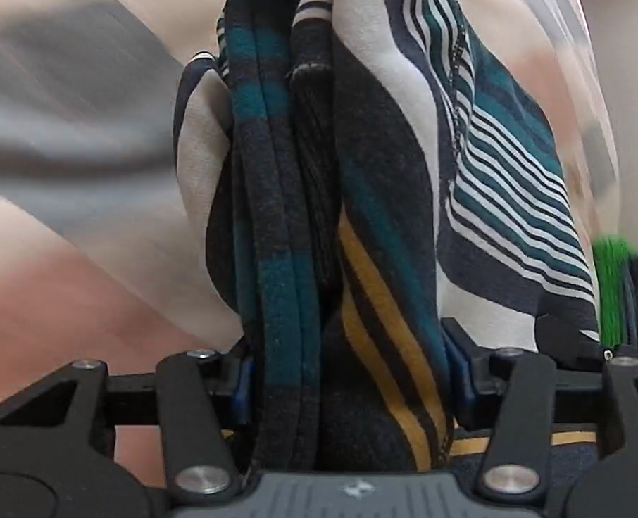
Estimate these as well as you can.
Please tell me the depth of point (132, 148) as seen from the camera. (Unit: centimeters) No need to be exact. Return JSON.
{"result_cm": 19}
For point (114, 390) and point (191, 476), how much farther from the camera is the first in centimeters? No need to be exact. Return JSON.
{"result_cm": 3}
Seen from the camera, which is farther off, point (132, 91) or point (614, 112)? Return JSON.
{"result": "point (614, 112)"}
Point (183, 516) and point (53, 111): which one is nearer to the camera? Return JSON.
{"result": "point (183, 516)"}
